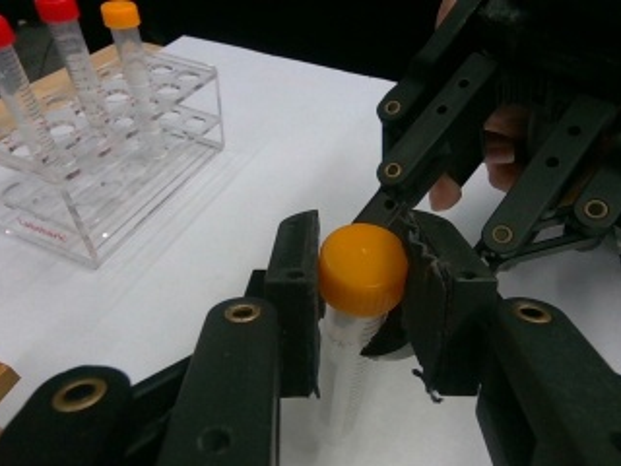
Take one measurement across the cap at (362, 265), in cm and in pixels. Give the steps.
Physical span ≈ 2.2 cm
Edges: (362, 224), (362, 315)
Apparent span = 315 - 224 = 91 px
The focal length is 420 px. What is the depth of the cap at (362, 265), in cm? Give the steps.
Depth = focal length × physical span / apparent span = 420 × 2.2 / 91 = 10.2 cm
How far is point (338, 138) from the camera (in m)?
0.39
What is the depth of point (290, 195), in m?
0.33
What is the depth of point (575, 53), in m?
0.12
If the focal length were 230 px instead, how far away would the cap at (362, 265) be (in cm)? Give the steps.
Depth = focal length × physical span / apparent span = 230 × 2.2 / 91 = 5.6 cm
